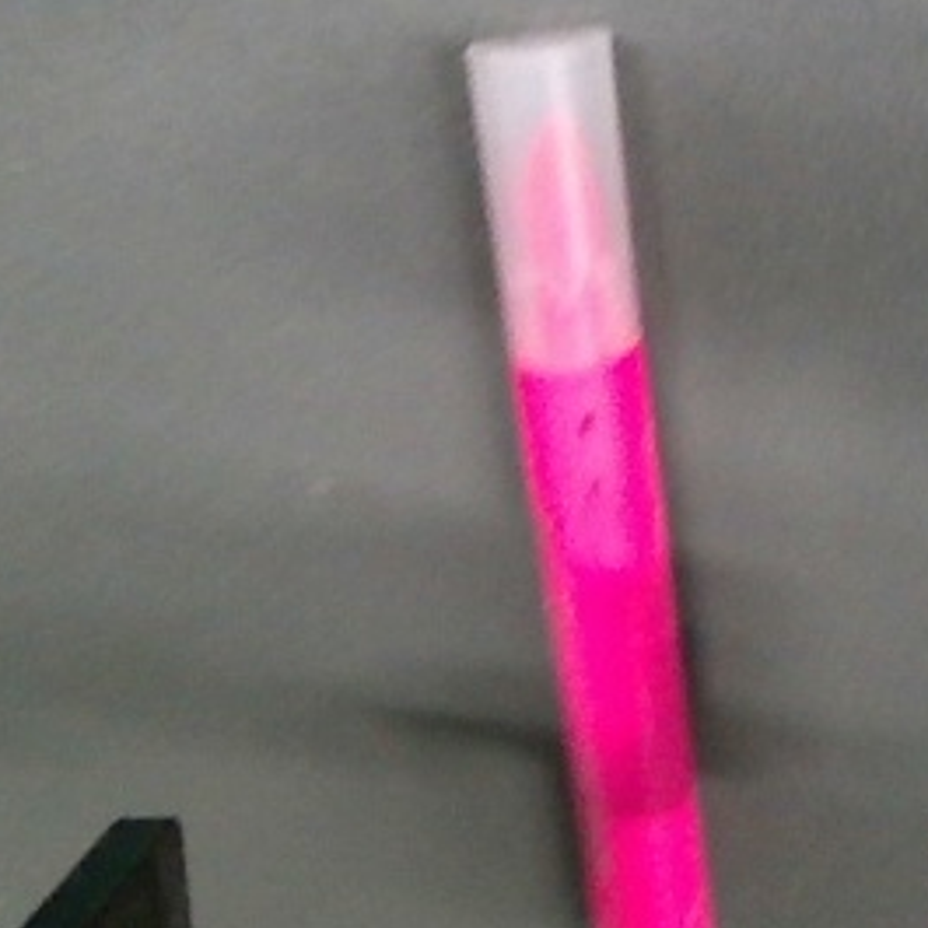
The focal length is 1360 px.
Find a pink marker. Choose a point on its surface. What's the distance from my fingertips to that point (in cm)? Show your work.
Where the fingertips would meet: at (566, 909), depth ≈ 16.4 cm
Pink marker: at (607, 597), depth ≈ 16.9 cm
Forward = object depth - fingertip depth = 16.9 - 16.4 = 0.5 cm
Right of the fingertips ≈ 0.5 cm
Down from the fingertips ≈ -3.7 cm
Total distance = √(forward² + right² + down²) = √(0.5² + 0.5² + (-3.7)²) = 3.8 cm
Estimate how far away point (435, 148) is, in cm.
15.7
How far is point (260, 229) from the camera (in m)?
0.16
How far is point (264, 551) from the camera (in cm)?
17.7
